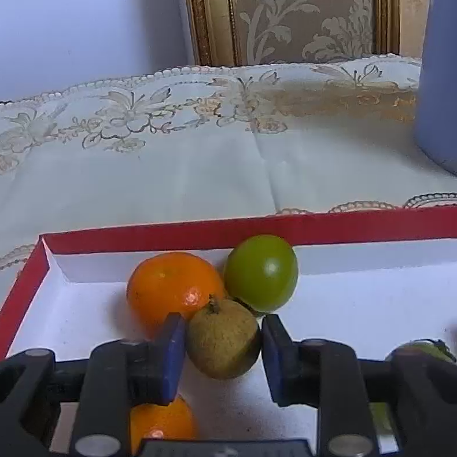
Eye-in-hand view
Q1. Would the small brown round fruit at pixel <223, 333> be narrow enough to fit between fingers spread 58 mm apart?
A1. yes

Q2. Could you check if the orange at pixel <174, 281> is to the left or right of the green round fruit at pixel <261, 271> in this image?
A2. left

Q3. How should the green round fruit at pixel <261, 271> be displaced, using the camera's left/right, up/down and forward/back directions, so that it sits where the small brown round fruit at pixel <223, 333> is? [millimetres] Roughly is fine.
A3. 17 to the left, 14 down and 54 back

